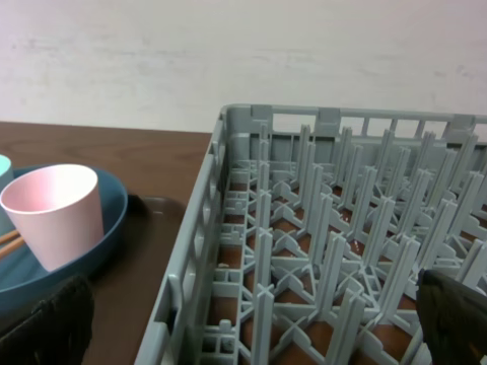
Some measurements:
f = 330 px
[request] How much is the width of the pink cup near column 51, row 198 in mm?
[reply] 72 mm.
